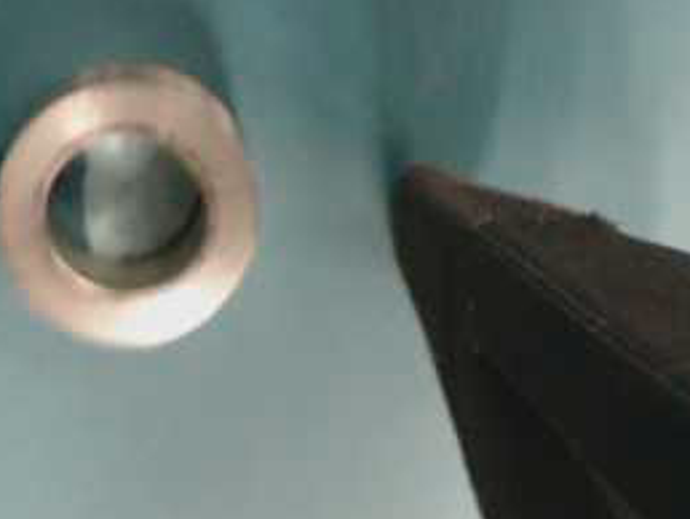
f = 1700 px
From the camera's point of view, is pixel (119,201) more than 0.1 meters away? Reply YES or NO.
Answer:
YES
distance the washer near (124,207) and pixel (354,161)
A rough figure will do.
Answer:
0.02 meters
From pixel (119,201), how far is pixel (41,469)? A rough figure will do.
Answer:
0.03 meters
In three-dimensional space, how far apart are pixel (474,84) and pixel (94,129)? A rough figure will do.
Answer:
0.04 meters
I want to know how far pixel (41,469) is from the camera. A rough figure will do.
Answer:
0.18 meters
